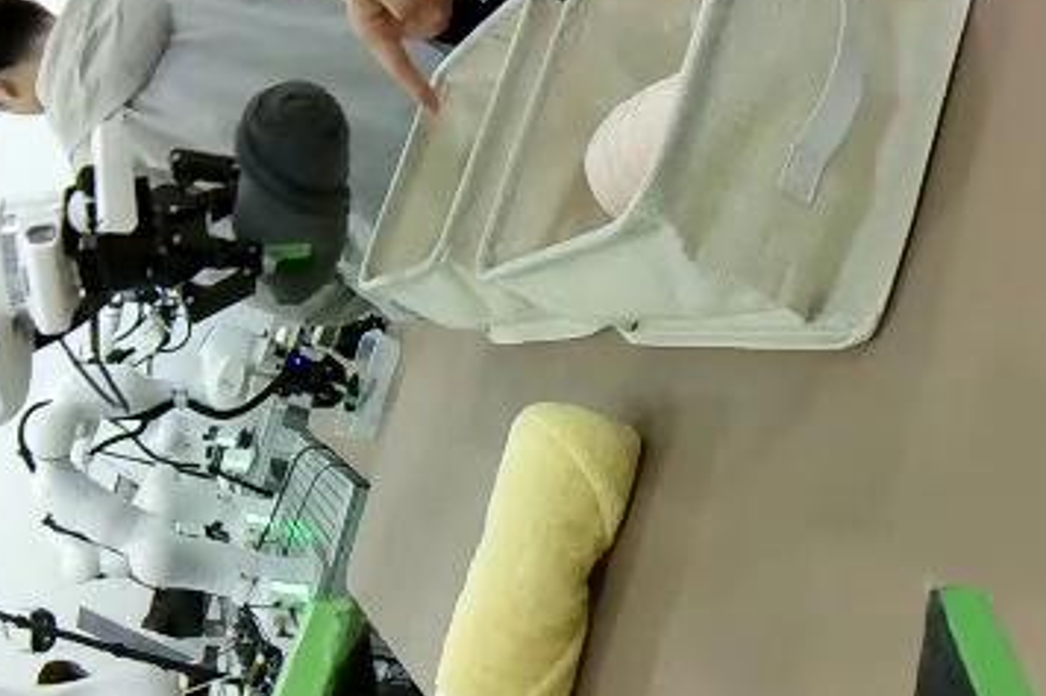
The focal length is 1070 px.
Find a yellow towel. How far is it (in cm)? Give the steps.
Pixel: (533, 580)
Edges: (469, 567), (593, 604)
Size in pixels = sqrt((593 - 469)^2 + (604 - 567)^2) = 129 px
Real size ≈ 7.7 cm
Distance = focal length * real size / size in pixels = 1070 * 7.7 / 129 = 63.9 cm
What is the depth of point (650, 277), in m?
0.484
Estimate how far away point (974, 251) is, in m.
0.436
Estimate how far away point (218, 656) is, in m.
2.614
